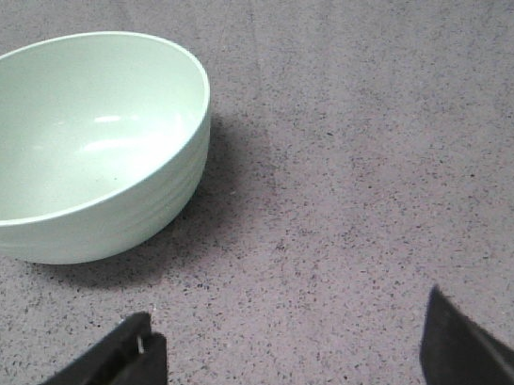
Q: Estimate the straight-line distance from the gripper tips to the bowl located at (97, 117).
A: 342 mm
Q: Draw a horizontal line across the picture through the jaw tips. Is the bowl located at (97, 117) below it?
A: no
